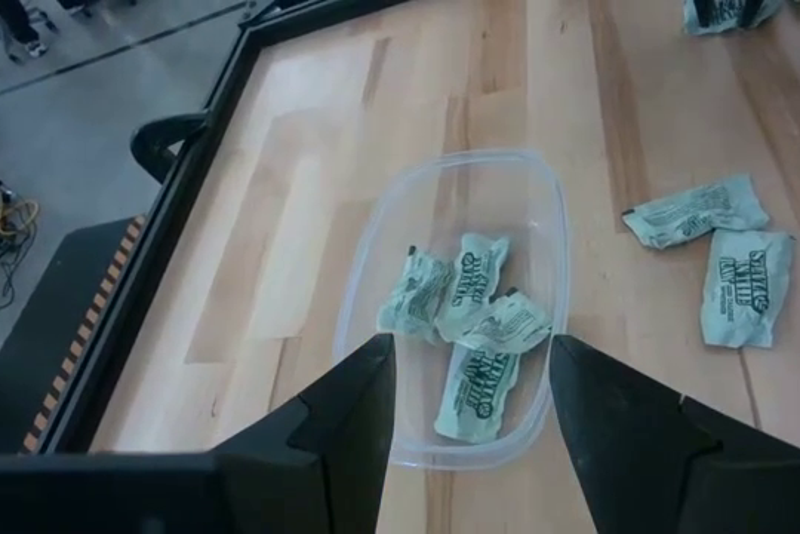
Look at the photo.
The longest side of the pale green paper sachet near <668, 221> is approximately 5.7 centimeters.
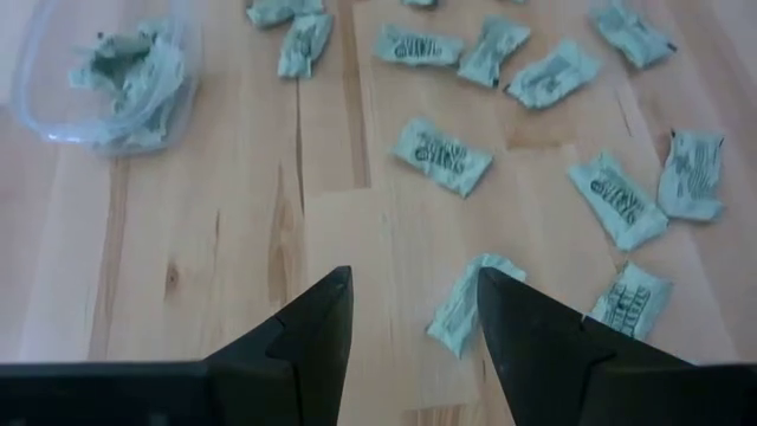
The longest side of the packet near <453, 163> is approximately 5.6 centimeters.
